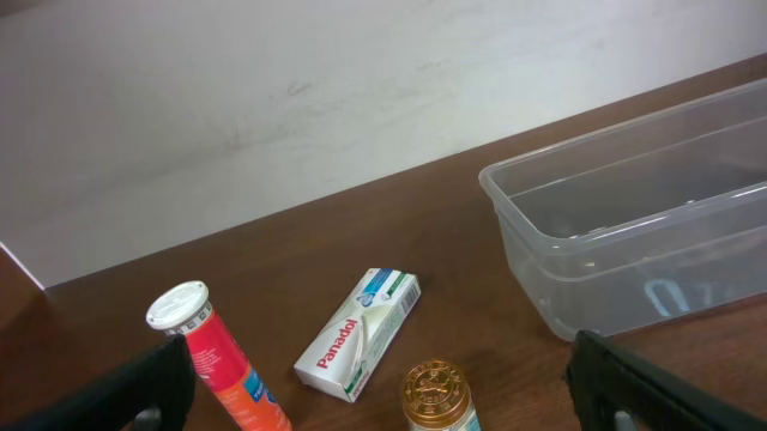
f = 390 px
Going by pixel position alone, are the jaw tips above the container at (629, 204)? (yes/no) no
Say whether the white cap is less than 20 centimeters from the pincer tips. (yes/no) yes
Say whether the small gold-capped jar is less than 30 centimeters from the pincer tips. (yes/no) yes
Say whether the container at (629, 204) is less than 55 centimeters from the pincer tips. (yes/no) yes
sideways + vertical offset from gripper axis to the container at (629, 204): right by 22.5 centimeters and down by 7.4 centimeters
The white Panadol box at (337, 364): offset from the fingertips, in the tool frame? left by 3.5 centimeters, down by 15.3 centimeters and forward by 13.8 centimeters
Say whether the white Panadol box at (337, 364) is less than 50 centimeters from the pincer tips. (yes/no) yes
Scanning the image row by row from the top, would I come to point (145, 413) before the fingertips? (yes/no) no
